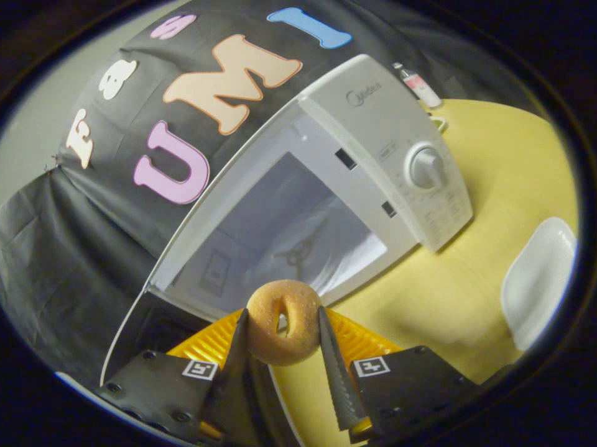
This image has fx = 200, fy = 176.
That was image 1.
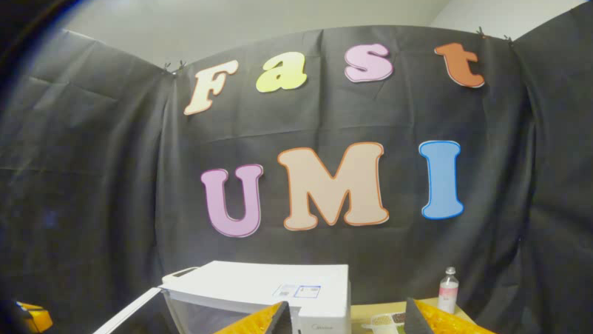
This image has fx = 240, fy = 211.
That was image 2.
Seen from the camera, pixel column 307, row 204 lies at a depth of 32 inches.
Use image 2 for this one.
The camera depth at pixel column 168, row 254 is 35 inches.
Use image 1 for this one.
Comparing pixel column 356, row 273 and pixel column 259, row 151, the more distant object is pixel column 356, row 273.
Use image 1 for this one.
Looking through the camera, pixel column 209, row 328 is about 4 inches away.
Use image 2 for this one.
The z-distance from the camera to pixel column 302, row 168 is 33 inches.
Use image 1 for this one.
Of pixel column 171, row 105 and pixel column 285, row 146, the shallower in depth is pixel column 285, row 146.
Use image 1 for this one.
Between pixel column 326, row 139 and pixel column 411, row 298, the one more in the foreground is pixel column 326, row 139.
